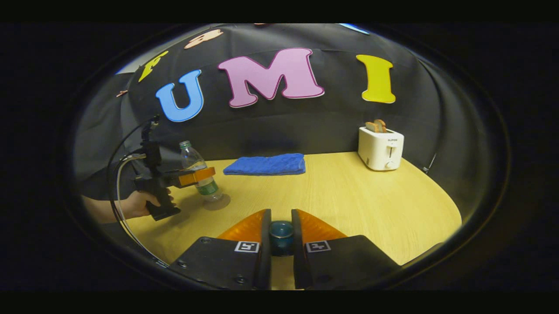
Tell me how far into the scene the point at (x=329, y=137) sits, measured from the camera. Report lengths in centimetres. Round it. 62 cm.
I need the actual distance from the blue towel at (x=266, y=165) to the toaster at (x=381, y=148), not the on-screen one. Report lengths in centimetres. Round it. 48 cm.
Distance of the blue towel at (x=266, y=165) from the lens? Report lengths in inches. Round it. 25 in.
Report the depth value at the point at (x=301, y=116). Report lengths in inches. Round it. 22 in.
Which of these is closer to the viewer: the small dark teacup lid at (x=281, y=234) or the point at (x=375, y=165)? The small dark teacup lid at (x=281, y=234).
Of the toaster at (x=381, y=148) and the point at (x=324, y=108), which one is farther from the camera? The point at (x=324, y=108).
